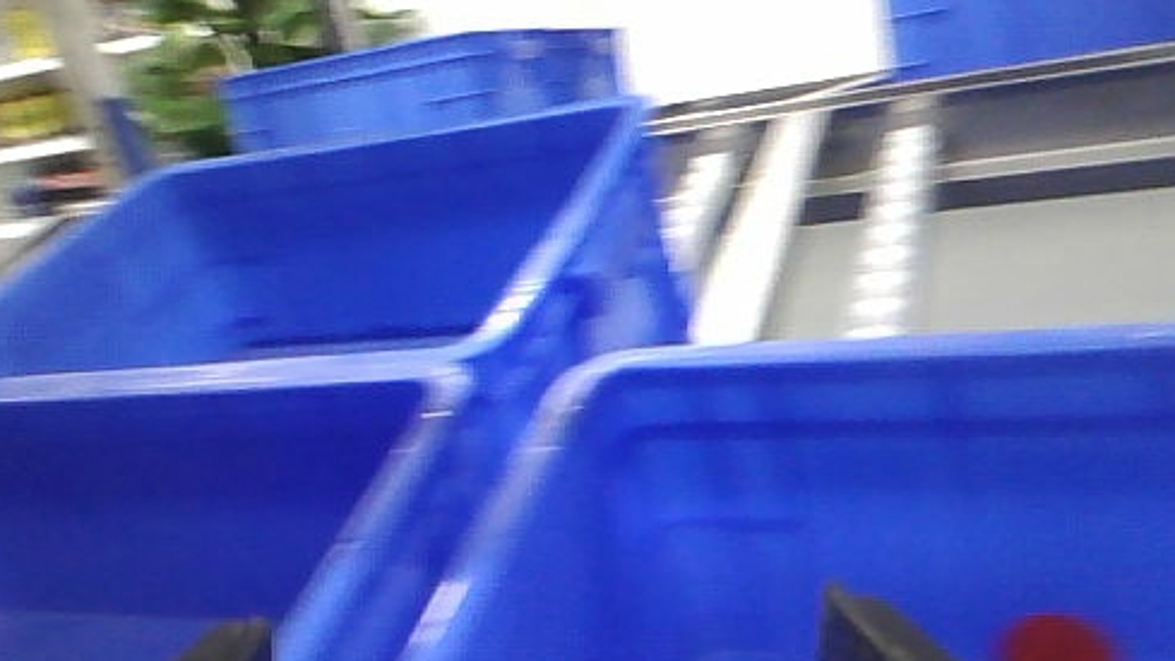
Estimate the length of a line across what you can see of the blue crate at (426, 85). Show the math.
Actual size ≈ 63.2 cm
Opposite edges: (232, 120), (615, 51)
Size in pixels = √((615 − 232)² + (120 − 51)²) = 389 px
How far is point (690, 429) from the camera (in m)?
0.482
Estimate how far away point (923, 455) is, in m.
0.450
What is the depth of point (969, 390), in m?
0.428
